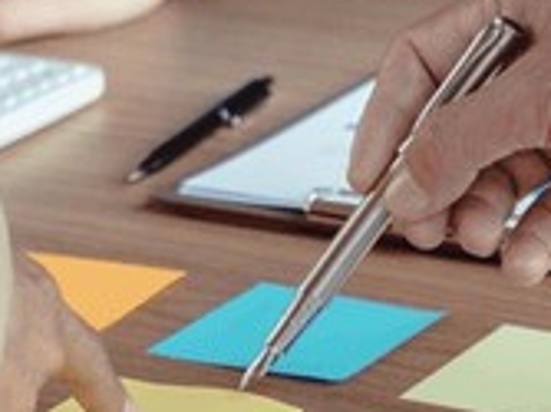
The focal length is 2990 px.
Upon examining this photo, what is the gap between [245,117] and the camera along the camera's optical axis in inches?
69.0

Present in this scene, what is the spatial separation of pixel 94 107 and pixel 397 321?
42 centimetres

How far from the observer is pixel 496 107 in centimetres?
138

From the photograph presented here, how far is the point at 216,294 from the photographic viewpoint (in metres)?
1.48

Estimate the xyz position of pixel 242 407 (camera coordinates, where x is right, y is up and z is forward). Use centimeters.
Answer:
(-1, -9, 133)

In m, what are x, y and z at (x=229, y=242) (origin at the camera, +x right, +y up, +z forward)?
(-0.02, -0.02, 1.56)

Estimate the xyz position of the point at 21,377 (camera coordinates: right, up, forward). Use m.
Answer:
(-0.10, -0.07, 1.22)

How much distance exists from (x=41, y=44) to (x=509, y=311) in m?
0.56

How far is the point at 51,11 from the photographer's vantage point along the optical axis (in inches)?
76.1

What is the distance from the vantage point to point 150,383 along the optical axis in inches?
53.8

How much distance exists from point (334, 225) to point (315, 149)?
0.38 feet

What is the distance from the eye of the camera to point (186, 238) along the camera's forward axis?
1.56 metres

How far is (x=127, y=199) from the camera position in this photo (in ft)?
5.34

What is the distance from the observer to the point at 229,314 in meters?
1.45

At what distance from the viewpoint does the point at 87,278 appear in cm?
150
